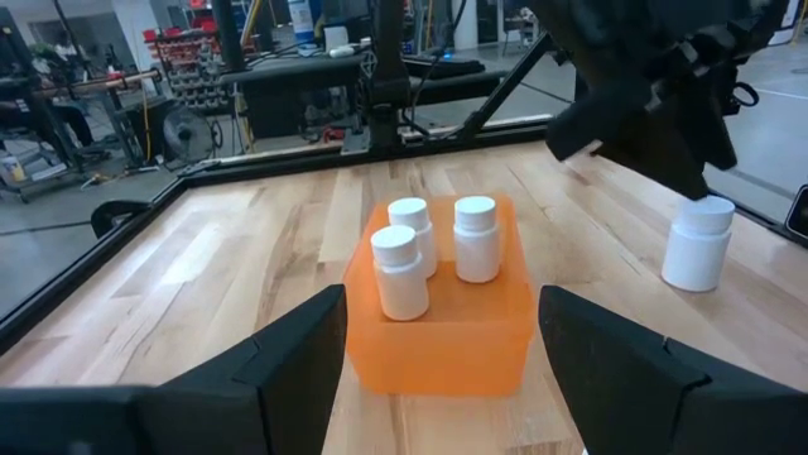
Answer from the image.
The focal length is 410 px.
(1) Which direction, left or right, aligns the end effector with the seemingly unlabelled pill bottle located at (475, 226)? Answer in a sentence.
Solution: To grasp the seemingly unlabelled pill bottle located at (475, 226), the jaws have to slide right.
(2) Which direction, left or right, aligns the end effector with the orange basket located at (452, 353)? Answer in a sentence.
Solution: To grasp the orange basket, the jaws have to slide right.
(3) Let me know the depth of the orange basket. Answer in a sentence.
Solution: Measured from the camera, the orange basket is 251 mm away.
(4) quick one: wrist camera frame, up or down for the fingers to point at the orange basket
Answer in a sentence.
Solution: Per the wrist feed, pointing the jaws at the orange basket needs a move down.
(5) How far away along the pointing direction is the seemingly unlabelled pill bottle located at (475, 226) from the gripper fingertips? Answer in a sentence.
Solution: The forward distance from the fingertips along the tool axis to the seemingly unlabelled pill bottle located at (475, 226) is 242 mm.
